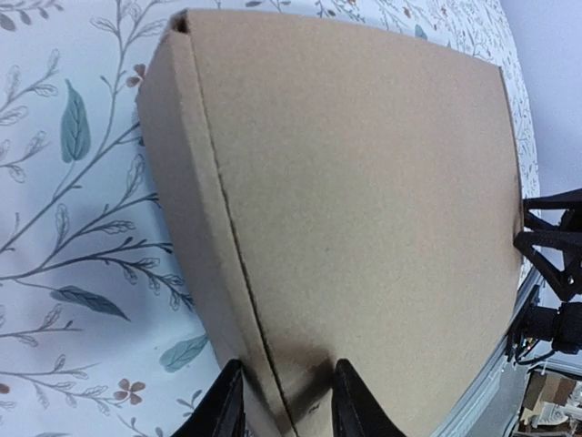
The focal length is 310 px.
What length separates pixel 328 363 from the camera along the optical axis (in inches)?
3.59

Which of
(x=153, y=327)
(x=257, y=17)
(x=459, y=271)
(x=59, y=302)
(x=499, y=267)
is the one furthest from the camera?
(x=499, y=267)

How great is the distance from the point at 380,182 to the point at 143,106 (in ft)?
0.28

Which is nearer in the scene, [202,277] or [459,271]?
[202,277]

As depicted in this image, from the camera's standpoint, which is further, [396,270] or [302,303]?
[396,270]

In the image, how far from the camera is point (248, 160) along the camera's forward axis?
74 mm

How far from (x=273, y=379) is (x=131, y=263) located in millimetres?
76

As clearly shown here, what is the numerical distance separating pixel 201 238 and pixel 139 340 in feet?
0.25

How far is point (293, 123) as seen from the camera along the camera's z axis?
8.1 cm

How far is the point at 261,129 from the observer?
0.249ft

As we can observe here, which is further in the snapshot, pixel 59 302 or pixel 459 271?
pixel 459 271

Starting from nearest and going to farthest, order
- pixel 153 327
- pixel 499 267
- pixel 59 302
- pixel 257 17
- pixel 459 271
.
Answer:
pixel 257 17 → pixel 59 302 → pixel 153 327 → pixel 459 271 → pixel 499 267

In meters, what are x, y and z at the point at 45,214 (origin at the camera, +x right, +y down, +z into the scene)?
(-0.096, 0.000, 0.097)

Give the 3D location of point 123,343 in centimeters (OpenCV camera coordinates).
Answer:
(-7.1, 5.6, 11.3)

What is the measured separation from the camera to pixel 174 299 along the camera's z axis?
127mm

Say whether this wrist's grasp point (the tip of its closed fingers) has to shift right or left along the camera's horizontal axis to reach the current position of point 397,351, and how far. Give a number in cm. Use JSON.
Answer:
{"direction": "right", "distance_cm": 4.5}

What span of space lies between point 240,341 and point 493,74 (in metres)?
0.24

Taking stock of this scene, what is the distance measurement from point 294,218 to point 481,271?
5.71 inches

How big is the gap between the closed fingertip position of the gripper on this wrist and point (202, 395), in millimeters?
70

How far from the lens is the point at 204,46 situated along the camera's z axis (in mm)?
66

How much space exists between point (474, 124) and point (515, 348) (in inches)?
18.82

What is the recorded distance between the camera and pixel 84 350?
0.339ft

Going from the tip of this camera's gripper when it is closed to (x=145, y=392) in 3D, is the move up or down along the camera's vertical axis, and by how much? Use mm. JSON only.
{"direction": "down", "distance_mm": 30}

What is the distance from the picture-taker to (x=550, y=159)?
48.8cm

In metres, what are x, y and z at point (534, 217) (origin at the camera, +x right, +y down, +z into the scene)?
(0.222, 0.003, 0.219)

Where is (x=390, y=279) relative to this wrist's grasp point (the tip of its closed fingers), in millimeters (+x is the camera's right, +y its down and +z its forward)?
(37, -29, 15)

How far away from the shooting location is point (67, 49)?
9.7 cm
